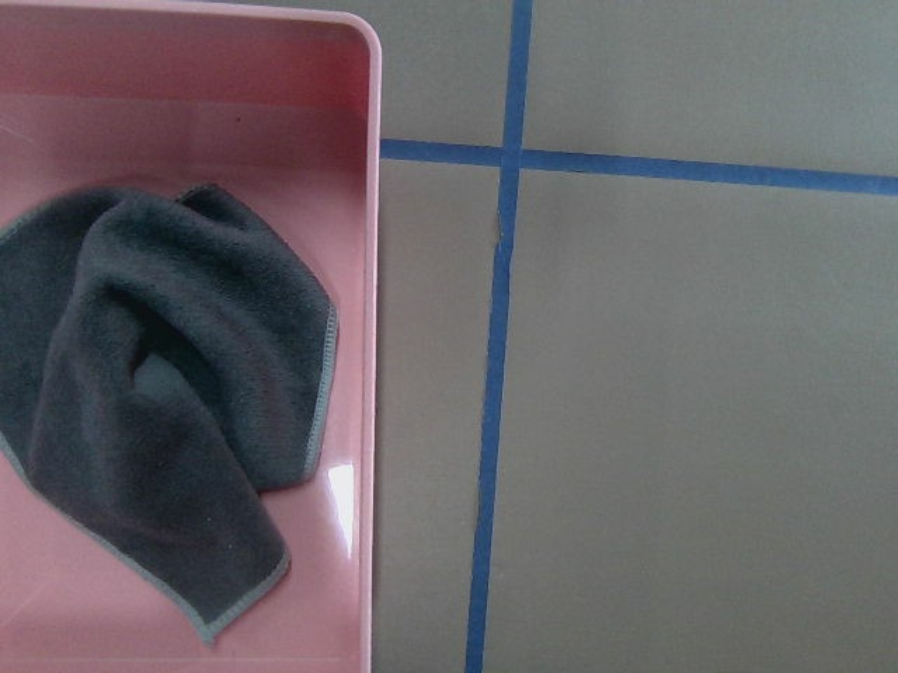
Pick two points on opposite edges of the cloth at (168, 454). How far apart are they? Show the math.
Real span ≈ 21.4 cm
Opposite edges: (168, 199), (168, 595)
Apparent span = 595 − 199 = 396 px
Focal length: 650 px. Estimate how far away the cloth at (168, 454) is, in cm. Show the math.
Depth = focal length × real span / apparent span = 650 × 21.4 / 396 = 35.1 cm
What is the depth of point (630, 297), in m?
0.361
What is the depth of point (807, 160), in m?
0.358
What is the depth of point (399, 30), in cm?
33.8
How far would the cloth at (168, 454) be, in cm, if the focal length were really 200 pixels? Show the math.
Depth = focal length × real span / apparent span = 200 × 21.4 / 396 = 10.8 cm
